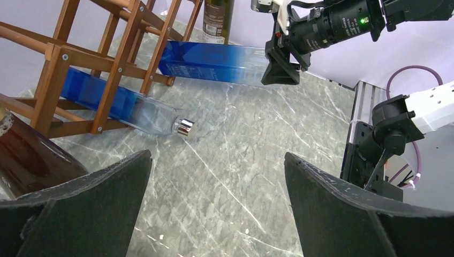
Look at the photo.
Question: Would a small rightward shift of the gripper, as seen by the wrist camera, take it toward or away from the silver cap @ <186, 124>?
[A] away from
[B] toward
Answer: A

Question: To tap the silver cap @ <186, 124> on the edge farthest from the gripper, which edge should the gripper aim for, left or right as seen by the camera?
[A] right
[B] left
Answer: B

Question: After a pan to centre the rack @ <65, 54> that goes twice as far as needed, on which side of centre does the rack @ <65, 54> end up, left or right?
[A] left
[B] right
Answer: B

